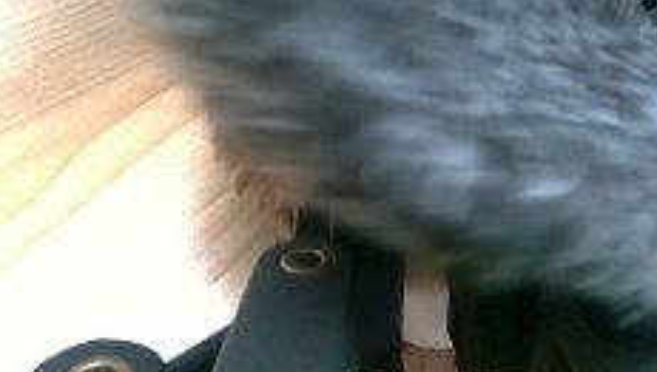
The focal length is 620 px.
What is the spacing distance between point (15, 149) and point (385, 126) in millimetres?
106

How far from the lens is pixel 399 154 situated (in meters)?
0.063

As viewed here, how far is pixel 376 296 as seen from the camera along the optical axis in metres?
0.080

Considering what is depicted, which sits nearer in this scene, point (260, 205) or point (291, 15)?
point (291, 15)

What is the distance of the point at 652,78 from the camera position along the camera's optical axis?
0.073 metres

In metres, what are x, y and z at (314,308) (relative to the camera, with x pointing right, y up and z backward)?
(-0.001, -0.014, -0.070)

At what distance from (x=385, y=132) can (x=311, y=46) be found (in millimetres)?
12

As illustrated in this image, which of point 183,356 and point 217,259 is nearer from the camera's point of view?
point 183,356

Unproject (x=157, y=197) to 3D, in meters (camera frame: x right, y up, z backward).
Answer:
(-0.037, -0.002, -0.139)

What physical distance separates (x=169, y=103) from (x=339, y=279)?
3.70 inches

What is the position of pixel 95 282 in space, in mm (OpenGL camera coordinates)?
(-46, -19, -126)

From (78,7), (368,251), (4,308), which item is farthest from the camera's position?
(78,7)

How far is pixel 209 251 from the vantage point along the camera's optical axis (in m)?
0.134

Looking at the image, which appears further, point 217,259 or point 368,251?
point 217,259

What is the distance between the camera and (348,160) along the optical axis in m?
0.066

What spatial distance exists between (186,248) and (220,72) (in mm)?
72

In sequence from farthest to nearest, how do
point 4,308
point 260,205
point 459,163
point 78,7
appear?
point 78,7 > point 260,205 > point 4,308 > point 459,163

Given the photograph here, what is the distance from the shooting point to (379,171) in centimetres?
6.5

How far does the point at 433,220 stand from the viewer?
64 millimetres

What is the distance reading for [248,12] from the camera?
0.064 metres

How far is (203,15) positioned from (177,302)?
0.075 metres

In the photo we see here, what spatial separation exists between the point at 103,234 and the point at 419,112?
0.091 m

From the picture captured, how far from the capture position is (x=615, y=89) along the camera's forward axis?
0.069m
